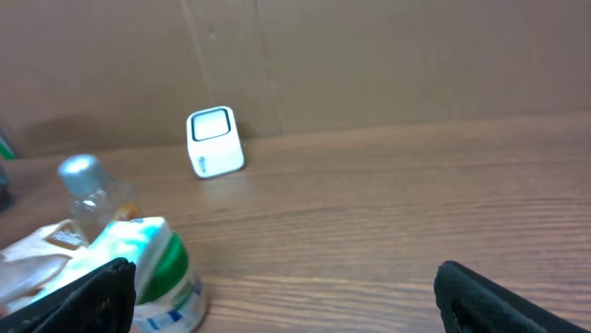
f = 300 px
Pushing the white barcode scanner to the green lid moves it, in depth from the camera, closer
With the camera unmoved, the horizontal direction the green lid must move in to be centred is right.
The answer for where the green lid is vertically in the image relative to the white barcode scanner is down.
